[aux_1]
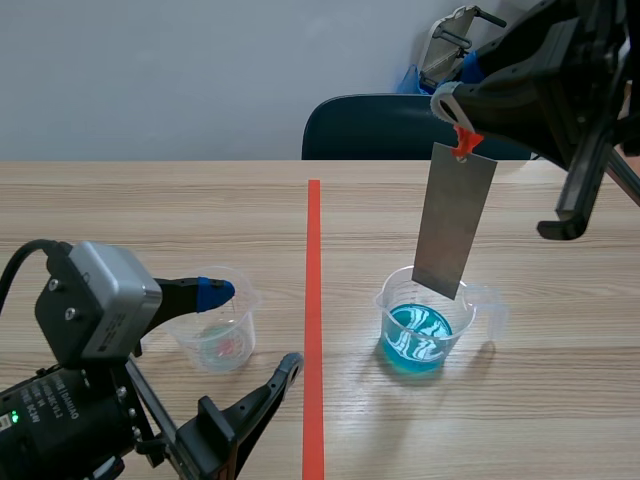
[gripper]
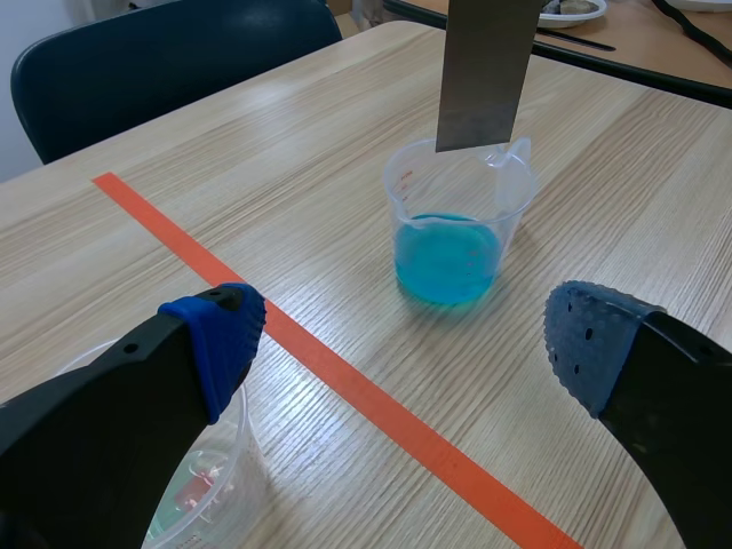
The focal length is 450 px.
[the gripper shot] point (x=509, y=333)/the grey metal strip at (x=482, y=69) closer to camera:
the grey metal strip at (x=482, y=69)
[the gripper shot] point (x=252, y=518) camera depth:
21.8 cm
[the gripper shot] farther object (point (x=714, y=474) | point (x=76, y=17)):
point (x=76, y=17)
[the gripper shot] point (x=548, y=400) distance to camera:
26.6 cm
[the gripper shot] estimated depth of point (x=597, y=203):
39.1 cm
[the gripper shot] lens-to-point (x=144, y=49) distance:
52.6 cm
